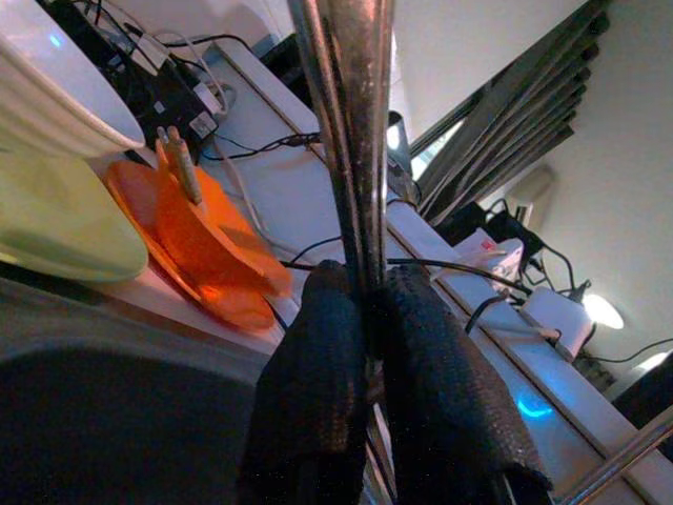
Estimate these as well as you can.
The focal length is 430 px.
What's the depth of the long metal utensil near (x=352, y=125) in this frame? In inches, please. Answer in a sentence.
From where the picture was taken, the long metal utensil near (x=352, y=125) is about 2.7 inches away.
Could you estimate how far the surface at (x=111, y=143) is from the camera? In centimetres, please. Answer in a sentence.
The range from the camera to the surface at (x=111, y=143) is 21.8 centimetres.
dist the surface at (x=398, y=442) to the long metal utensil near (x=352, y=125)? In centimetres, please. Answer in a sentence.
The distance separating the surface at (x=398, y=442) and the long metal utensil near (x=352, y=125) is roughly 5.0 centimetres.
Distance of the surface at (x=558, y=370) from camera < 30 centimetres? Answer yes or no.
No.
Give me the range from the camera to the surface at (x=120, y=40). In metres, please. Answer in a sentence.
The depth of the surface at (x=120, y=40) is 0.618 metres.
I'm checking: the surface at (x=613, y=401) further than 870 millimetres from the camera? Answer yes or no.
No.
